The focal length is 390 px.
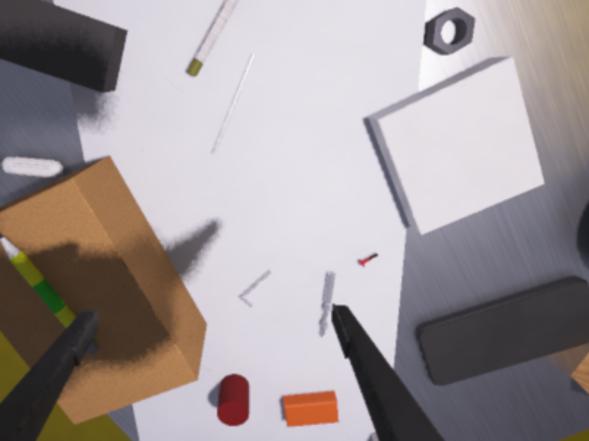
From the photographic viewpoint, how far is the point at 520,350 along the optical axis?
0.381 meters

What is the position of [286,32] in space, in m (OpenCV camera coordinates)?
(-0.007, -0.131, 0.265)

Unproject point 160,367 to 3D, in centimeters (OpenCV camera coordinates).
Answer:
(-9.9, 10.7, 27.5)

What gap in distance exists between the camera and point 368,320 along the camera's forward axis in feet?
1.189

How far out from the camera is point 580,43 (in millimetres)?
293

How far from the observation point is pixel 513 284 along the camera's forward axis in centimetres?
36.4

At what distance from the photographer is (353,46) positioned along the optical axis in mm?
274

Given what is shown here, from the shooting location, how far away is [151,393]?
283 mm

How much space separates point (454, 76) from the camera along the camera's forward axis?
0.284 metres

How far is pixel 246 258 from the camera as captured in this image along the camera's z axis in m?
0.326
